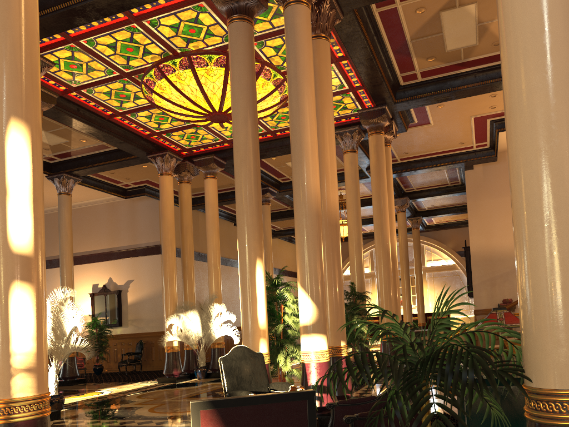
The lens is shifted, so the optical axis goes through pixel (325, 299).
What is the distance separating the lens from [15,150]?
3.08 meters

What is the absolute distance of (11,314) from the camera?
119 inches

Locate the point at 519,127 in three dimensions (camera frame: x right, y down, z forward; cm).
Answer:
(84, -74, 209)

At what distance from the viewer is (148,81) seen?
914 cm

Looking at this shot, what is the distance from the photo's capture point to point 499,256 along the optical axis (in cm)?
1540

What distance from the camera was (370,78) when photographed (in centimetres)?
931

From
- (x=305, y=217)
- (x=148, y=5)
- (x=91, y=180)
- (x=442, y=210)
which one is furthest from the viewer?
(x=442, y=210)

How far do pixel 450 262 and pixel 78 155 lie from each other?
19.4 meters

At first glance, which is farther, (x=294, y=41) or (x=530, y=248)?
(x=294, y=41)

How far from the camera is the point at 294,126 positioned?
20.1ft

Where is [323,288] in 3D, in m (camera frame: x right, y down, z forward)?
(0.01, -0.14, 6.06)

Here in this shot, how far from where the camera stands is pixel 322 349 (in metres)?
5.97

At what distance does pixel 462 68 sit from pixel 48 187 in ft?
44.0

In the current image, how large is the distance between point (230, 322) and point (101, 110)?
11685mm

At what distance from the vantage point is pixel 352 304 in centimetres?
1060

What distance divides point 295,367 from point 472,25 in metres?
9.42

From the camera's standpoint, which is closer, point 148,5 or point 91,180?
point 148,5

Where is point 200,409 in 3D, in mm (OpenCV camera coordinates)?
(-601, 549, 2418)

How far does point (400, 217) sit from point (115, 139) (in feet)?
35.7

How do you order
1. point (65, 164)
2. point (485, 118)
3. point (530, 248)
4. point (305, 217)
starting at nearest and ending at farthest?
point (530, 248) → point (305, 217) → point (485, 118) → point (65, 164)

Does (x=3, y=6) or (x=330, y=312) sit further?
(x=330, y=312)

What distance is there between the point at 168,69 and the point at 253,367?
21.6ft

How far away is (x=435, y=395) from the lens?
2.04 meters
